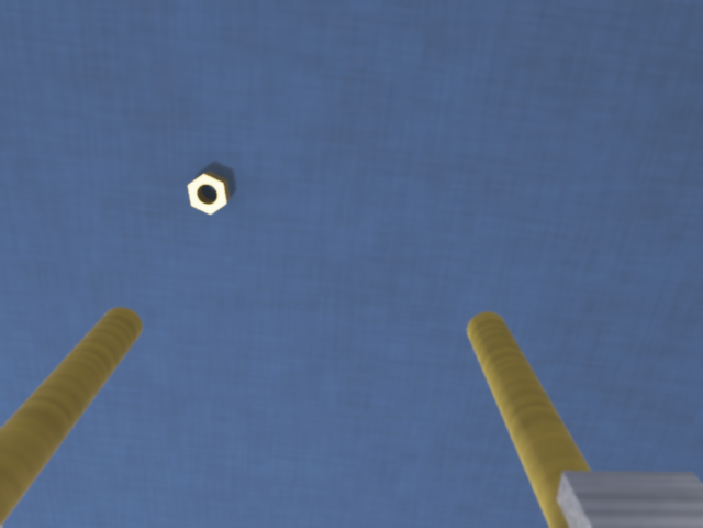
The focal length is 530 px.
- I want to know how far the point at (157, 117) is from the camera. A rough figure will do.
- About 0.38m from the camera.
- Estimate the distance from the camera to the nut at (200, 197). A rough figure will do.
- 0.39m from the camera.
- The point at (182, 266) and the point at (78, 446): which of them is farther from the lens?
- That's the point at (78, 446).
- Need depth of the point at (567, 325) from the camera. A rough figure will do.
- It's about 0.43m away.
- What's the length of the vector from the point at (157, 117) to the nut at (200, 197)? A rough figure will do.
- Roughly 0.06m.
- Need to know the nearer one: the point at (99, 257) or the point at (410, 55).
- I'd say the point at (410, 55).
